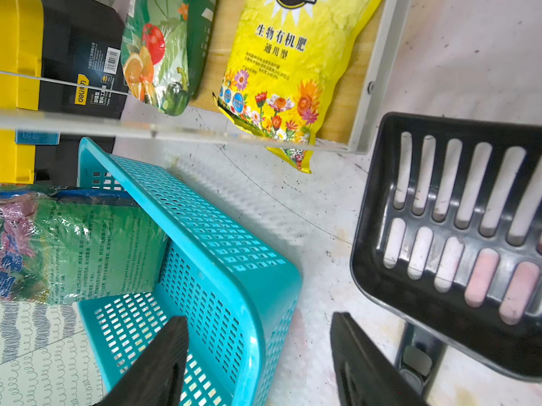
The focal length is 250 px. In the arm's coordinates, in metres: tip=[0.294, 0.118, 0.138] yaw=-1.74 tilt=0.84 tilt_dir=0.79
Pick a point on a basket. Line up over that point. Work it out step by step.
Basket: pixel (228, 283)
Spot straight below the gripper: (365, 260)
Offset right in the image ~ -0.045 m
Offset up in the image ~ -0.003 m
Image right, in the arm's axes = (cos(yaw), sin(yaw)) = (cos(-1.74), sin(-1.74)) = (-0.168, -0.986)
Image up, in the arm's axes = (-sin(yaw), cos(yaw)) = (0.986, -0.168)
Move = offset right * image right + offset up * image up = -0.045 * (-0.168, -0.986) + (-0.003) * (0.986, -0.168) = (0.005, 0.045) m
Target = tip + move = (0.294, 0.118) + (0.005, 0.045) = (0.299, 0.163) m
Distance to move = sqrt(0.005**2 + 0.045**2) = 0.045 m
Lined up before moving (within 0.02 m)? 0.045 >= 0.02, so no
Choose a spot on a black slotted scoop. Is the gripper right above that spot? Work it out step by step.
Black slotted scoop: pixel (486, 247)
Spot straight below the gripper: (365, 260)
Offset right in the image ~ 0.063 m
Offset up in the image ~ 0.018 m
Image right, in the arm's axes = (cos(yaw), sin(yaw)) = (cos(-1.74), sin(-1.74)) = (-0.168, -0.986)
Image up, in the arm's axes = (-sin(yaw), cos(yaw)) = (0.986, -0.168)
Move = offset right * image right + offset up * image up = 0.063 * (-0.168, -0.986) + 0.018 * (0.986, -0.168) = (0.007, -0.065) m
Target = tip + move = (0.294, 0.118) + (0.007, -0.065) = (0.301, 0.053) m
Distance to move = sqrt(0.007**2 + (-0.065)**2) = 0.065 m
Lined up (within 0.02 m)? 0.065 >= 0.02, so no
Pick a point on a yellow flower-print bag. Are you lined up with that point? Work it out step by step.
Yellow flower-print bag: pixel (311, 4)
Spot straight below the gripper: (365, 260)
Offset right in the image ~ -0.018 m
Offset up in the image ~ 0.151 m
Image right, in the arm's axes = (cos(yaw), sin(yaw)) = (cos(-1.74), sin(-1.74)) = (-0.168, -0.986)
Image up, in the arm's axes = (-sin(yaw), cos(yaw)) = (0.986, -0.168)
Move = offset right * image right + offset up * image up = -0.018 * (-0.168, -0.986) + 0.151 * (0.986, -0.168) = (0.152, -0.008) m
Target = tip + move = (0.294, 0.118) + (0.152, -0.008) = (0.446, 0.110) m
Distance to move = sqrt(0.152**2 + (-0.008)**2) = 0.152 m
Lined up (within 0.02 m)? 0.152 >= 0.02, so no
